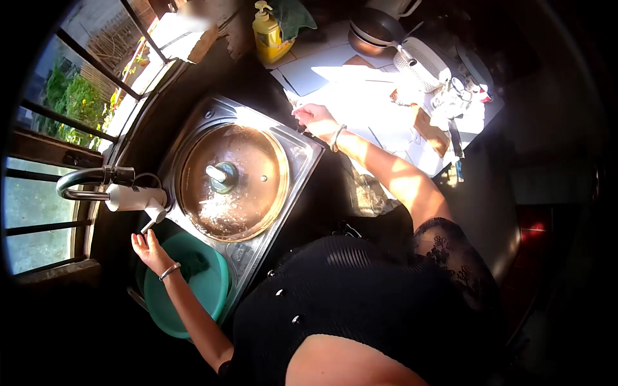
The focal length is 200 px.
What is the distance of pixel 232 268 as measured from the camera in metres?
0.490

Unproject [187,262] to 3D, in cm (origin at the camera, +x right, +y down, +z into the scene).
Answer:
(-43.1, 21.7, 58.7)

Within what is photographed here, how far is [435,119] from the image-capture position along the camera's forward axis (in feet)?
1.981

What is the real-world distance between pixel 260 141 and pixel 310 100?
207 mm

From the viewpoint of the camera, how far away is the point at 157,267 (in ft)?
0.922

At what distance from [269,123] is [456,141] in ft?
2.375

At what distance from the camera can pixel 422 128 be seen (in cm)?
57.2

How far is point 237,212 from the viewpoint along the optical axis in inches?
18.12

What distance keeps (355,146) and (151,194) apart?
1.555 feet

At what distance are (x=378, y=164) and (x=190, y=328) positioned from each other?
470 millimetres

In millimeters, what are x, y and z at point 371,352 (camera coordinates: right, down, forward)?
(53, 128, 126)

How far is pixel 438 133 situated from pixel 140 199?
944 millimetres

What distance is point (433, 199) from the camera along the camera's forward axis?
0.285m

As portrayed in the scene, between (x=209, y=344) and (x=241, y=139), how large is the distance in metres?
0.490

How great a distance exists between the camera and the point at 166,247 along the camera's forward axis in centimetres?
58.0

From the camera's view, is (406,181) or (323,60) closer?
(406,181)

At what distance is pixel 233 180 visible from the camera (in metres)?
0.449

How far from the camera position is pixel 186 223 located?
475mm

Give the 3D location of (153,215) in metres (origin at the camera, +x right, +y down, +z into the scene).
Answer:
(-0.366, 0.032, 0.362)
